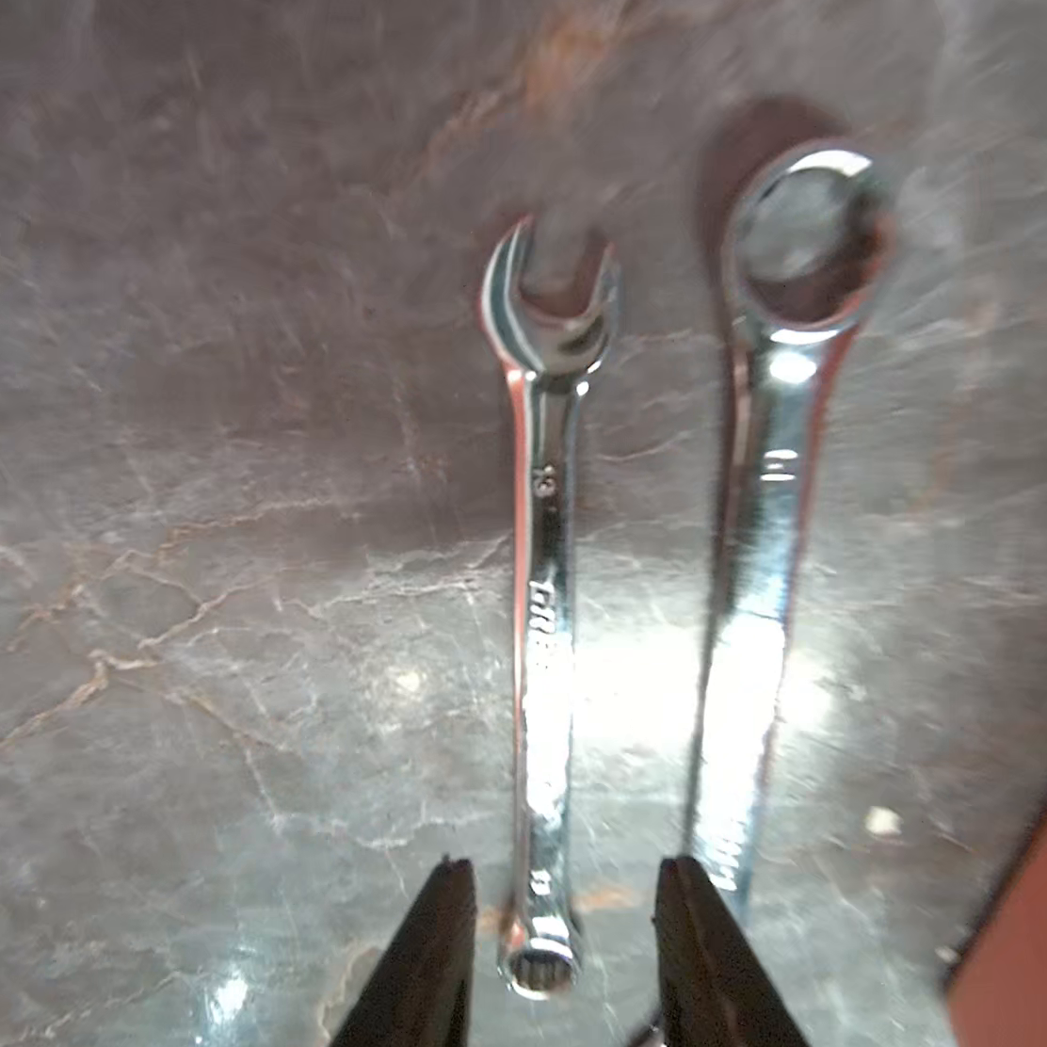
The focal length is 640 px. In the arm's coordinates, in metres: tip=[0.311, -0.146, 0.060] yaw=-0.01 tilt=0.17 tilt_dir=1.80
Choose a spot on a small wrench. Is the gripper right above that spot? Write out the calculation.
Small wrench: at (547, 596)
Going straight down, the gripper lands at: (576, 701)
Offset right in the image ≈ -0.006 m
Offset up in the image ≈ 0.024 m
Image right, in the arm's axes = (cos(yaw), sin(yaw)) = (cos(-0.01), sin(-0.01)) = (1.000, -0.010)
Image up, in the arm's axes = (-sin(yaw), cos(yaw)) = (0.010, 1.000)
Move = offset right * image right + offset up * image up = -0.006 * (1.000, -0.010) + 0.024 * (0.010, 1.000) = (-0.006, 0.024) m
New position = tip + move = (0.311, -0.146) + (-0.006, 0.024) = (0.305, -0.122) m
Distance to move = sqrt((-0.006)^2 + 0.024^2) = 0.025 m
Lined up (within 0.02 m)? 0.025 >= 0.02, so no
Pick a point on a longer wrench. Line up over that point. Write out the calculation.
Longer wrench: at (754, 556)
Going straight down, the gripper lands at: (576, 701)
Offset right in the image ≈ 0.037 m
Offset up in the image ≈ 0.032 m
Image right, in the arm's axes = (cos(yaw), sin(yaw)) = (cos(-0.01), sin(-0.01)) = (1.000, -0.010)
Image up, in the arm's axes = (-sin(yaw), cos(yaw)) = (0.010, 1.000)
Move = offset right * image right + offset up * image up = 0.037 * (1.000, -0.010) + 0.032 * (0.010, 1.000) = (0.037, 0.032) m
New position = tip + move = (0.311, -0.146) + (0.037, 0.032) = (0.348, -0.114) m
Distance to move = sqrt(0.037^2 + 0.032^2) = 0.049 m
Lined up before moving (within 0.02 m)? 0.049 >= 0.02, so no
